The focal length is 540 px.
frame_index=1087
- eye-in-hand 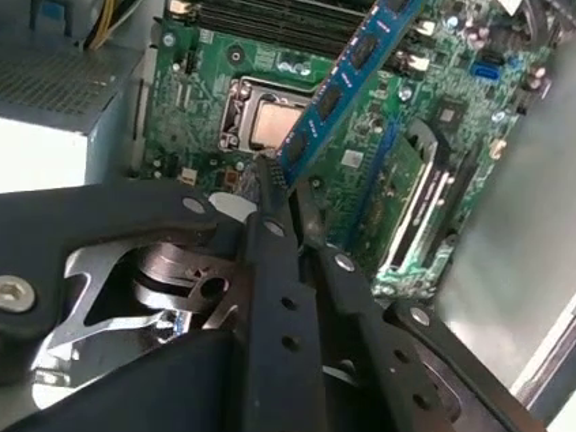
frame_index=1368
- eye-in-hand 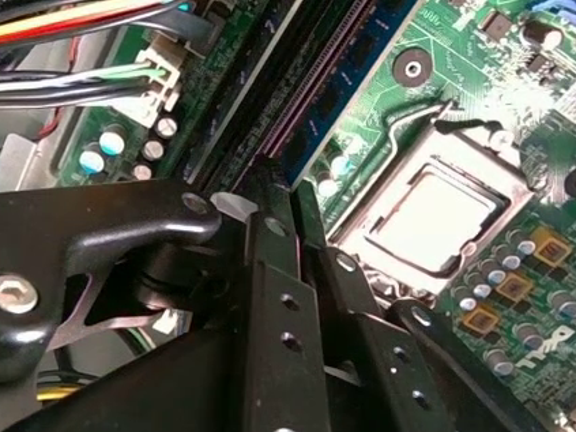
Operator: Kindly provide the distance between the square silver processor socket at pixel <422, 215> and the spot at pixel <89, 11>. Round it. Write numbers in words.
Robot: thirteen centimetres
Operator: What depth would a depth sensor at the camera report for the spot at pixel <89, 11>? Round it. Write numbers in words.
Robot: eleven centimetres
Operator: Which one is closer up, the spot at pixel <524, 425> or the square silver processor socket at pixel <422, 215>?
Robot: the spot at pixel <524, 425>
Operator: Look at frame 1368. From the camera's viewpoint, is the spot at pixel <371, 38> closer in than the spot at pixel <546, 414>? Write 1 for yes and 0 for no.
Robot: 1
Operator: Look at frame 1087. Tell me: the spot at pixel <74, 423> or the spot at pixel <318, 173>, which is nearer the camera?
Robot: the spot at pixel <74, 423>
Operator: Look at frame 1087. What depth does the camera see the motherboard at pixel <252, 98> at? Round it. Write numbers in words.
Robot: thirty-five centimetres
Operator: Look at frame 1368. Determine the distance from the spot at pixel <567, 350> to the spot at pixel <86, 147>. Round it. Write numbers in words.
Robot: twenty-one centimetres
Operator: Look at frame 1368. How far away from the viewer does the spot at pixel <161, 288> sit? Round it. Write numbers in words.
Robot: eleven centimetres
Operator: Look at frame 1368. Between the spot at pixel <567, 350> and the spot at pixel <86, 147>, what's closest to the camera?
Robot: the spot at pixel <86, 147>
